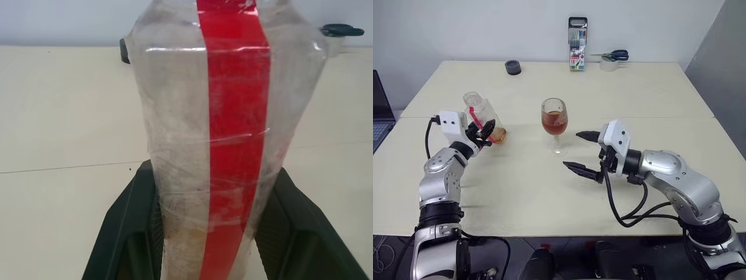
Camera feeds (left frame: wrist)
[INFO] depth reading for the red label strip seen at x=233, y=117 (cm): 6
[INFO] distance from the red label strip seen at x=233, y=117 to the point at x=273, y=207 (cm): 3
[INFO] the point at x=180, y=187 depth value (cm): 6
